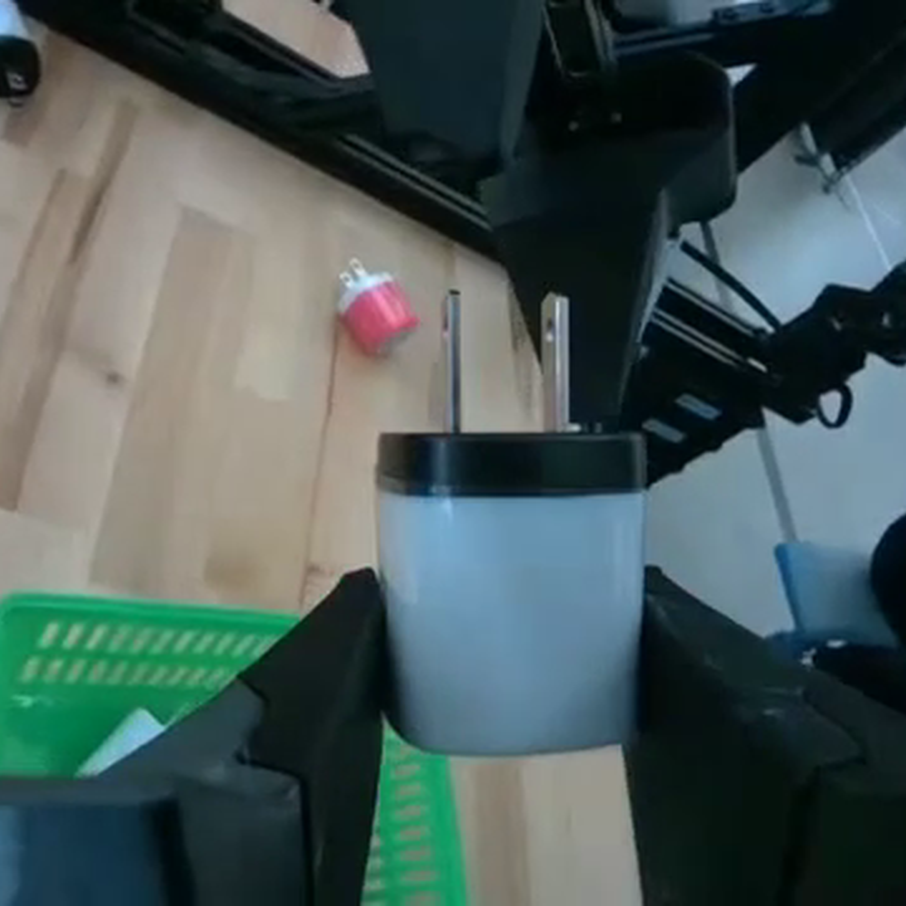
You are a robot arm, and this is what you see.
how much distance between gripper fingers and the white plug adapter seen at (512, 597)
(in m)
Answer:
0.027 m
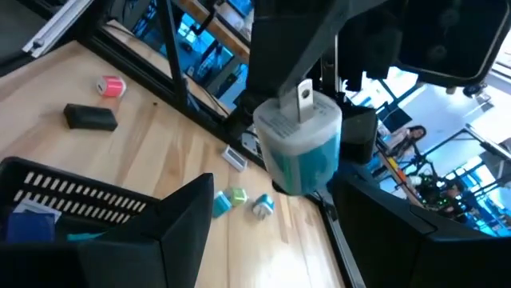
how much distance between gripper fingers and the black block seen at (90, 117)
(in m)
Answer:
0.355 m
